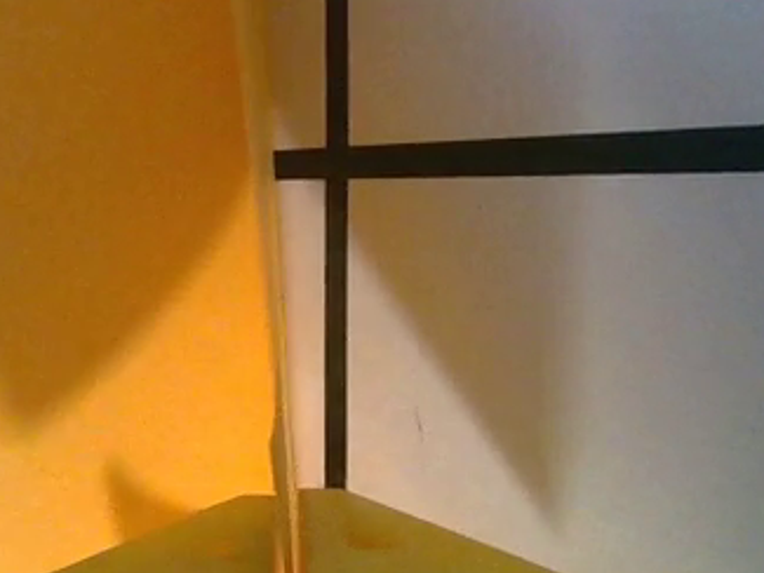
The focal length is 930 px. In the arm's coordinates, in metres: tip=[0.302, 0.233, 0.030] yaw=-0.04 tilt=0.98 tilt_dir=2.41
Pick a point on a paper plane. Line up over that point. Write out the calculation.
Paper plane: pixel (36, 146)
Where the gripper would land: (415, 510)
Offset right in the image ≈ -0.025 m
Offset up in the image ≈ 0.043 m
Image right, in the arm's axes = (cos(yaw), sin(yaw)) = (cos(-0.04), sin(-0.04)) = (0.999, -0.040)
Image up, in the arm's axes = (-sin(yaw), cos(yaw)) = (0.040, 0.999)
Move = offset right × image right + offset up × image up = -0.025 × (0.999, -0.040) + 0.043 × (0.040, 0.999) = (-0.023, 0.044) m
Goal = tip + move = (0.302, 0.233) + (-0.023, 0.044) = (0.279, 0.277) m
Distance to move = √((-0.023)² + 0.044²) = 0.050 m
Lined up already (within 0.02 m)? 0.050 ≥ 0.02, so no
